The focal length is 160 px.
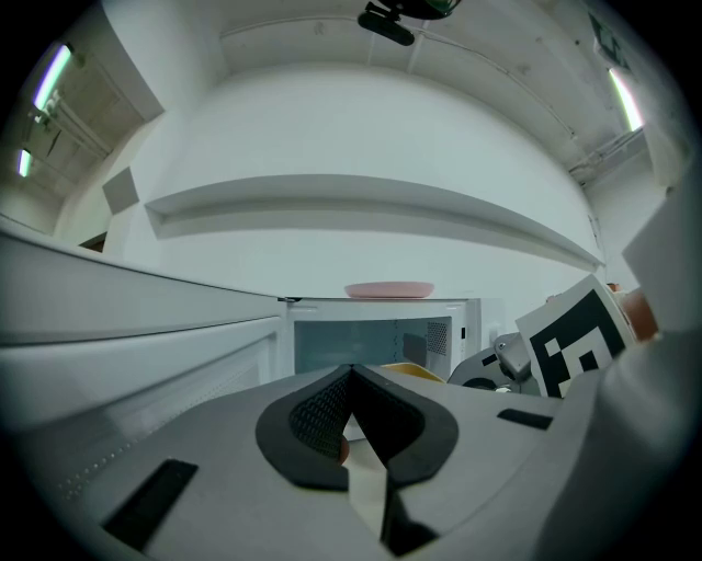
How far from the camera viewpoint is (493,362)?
0.361ft

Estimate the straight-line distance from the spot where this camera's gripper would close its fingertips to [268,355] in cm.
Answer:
10.9

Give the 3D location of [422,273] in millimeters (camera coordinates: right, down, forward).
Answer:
(324, -33, 711)

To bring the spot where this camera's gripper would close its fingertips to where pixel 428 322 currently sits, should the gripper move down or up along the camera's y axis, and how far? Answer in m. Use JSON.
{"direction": "down", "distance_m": 0.044}

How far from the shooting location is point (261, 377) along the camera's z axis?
137 millimetres

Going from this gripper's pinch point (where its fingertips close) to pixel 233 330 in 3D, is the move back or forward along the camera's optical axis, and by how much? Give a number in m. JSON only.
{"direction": "back", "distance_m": 0.023}

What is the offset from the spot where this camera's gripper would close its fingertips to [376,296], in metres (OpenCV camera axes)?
(0.049, -0.018, 0.252)

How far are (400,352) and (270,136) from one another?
103.4 cm

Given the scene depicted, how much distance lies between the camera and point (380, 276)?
689mm

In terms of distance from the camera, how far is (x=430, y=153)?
63.7cm

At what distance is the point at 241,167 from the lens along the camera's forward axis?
1.769ft

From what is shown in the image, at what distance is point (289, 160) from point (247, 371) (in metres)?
0.736

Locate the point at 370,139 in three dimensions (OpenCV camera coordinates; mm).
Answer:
(87, -641, 614)

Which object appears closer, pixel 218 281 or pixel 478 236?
pixel 218 281

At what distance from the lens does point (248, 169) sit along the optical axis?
539mm

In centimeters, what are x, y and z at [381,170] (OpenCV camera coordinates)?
(12.1, -44.3, 58.6)

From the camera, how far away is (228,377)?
0.086 metres

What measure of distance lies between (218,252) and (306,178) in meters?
0.516

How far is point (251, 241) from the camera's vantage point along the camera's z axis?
2.164 ft

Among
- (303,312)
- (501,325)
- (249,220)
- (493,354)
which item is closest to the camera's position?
(493,354)

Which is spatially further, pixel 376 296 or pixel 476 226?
pixel 476 226

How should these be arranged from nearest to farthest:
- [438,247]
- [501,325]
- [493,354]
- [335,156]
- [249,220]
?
1. [493,354]
2. [501,325]
3. [335,156]
4. [249,220]
5. [438,247]

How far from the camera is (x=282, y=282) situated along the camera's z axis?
0.648 m

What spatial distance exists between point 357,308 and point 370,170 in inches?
23.25

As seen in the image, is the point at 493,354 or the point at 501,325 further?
the point at 501,325

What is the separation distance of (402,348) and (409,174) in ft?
2.179

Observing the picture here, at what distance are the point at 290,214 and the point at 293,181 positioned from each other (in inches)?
6.01
